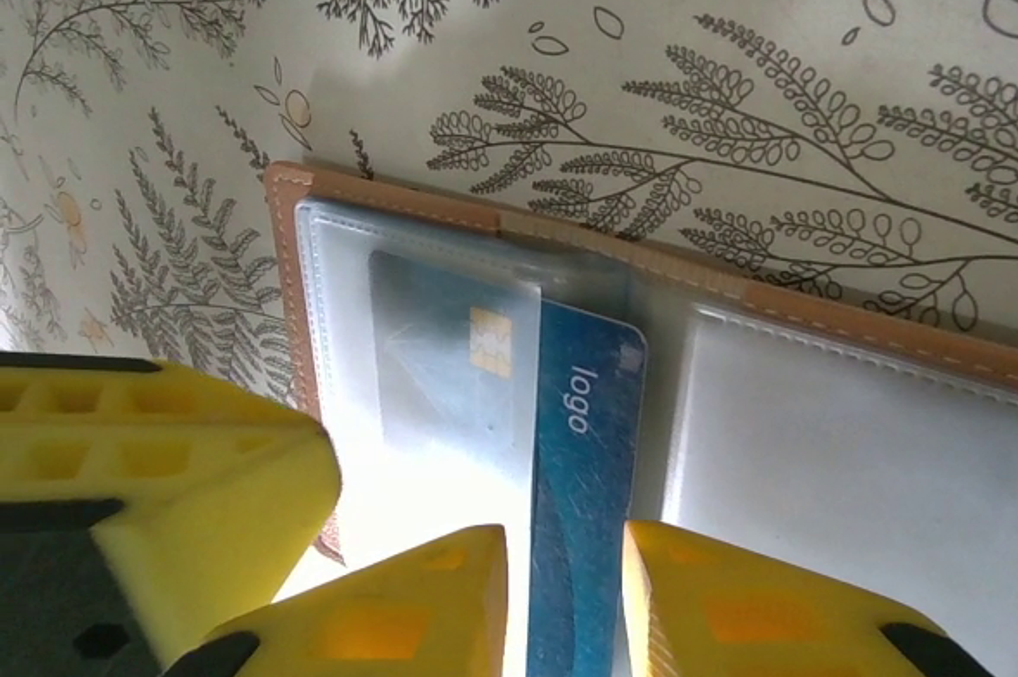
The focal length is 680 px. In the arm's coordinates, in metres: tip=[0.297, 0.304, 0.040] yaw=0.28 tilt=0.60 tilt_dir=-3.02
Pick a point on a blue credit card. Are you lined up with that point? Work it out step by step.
Blue credit card: at (588, 385)
Where the gripper would land, going straight down: (626, 491)
Offset right in the image ≈ -0.006 m
Offset up in the image ≈ 0.017 m
Image right, in the arm's axes = (cos(yaw), sin(yaw)) = (cos(0.28), sin(0.28)) = (0.961, 0.276)
Image up, in the arm's axes = (-sin(yaw), cos(yaw)) = (-0.276, 0.961)
Move = offset right × image right + offset up × image up = -0.006 × (0.961, 0.276) + 0.017 × (-0.276, 0.961) = (-0.010, 0.015) m
Target = tip + move = (0.297, 0.304) + (-0.010, 0.015) = (0.287, 0.319) m
Distance to move = √((-0.010)² + 0.015²) = 0.018 m
Lined up (within 0.02 m)? 0.018 < 0.02, so yes
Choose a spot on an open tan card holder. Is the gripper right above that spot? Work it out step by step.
Open tan card holder: at (865, 472)
Where the gripper would land, going straight down: (626, 491)
Offset right in the image ≈ 0.033 m
Offset up in the image ≈ 0.013 m
Image right, in the arm's axes = (cos(yaw), sin(yaw)) = (cos(0.28), sin(0.28)) = (0.961, 0.276)
Image up, in the arm's axes = (-sin(yaw), cos(yaw)) = (-0.276, 0.961)
Move = offset right × image right + offset up × image up = 0.033 × (0.961, 0.276) + 0.013 × (-0.276, 0.961) = (0.028, 0.022) m
Target = tip + move = (0.297, 0.304) + (0.028, 0.022) = (0.325, 0.326) m
Distance to move = √(0.028² + 0.022²) = 0.036 m
Lined up (within 0.02 m)? 0.036 ≥ 0.02, so no
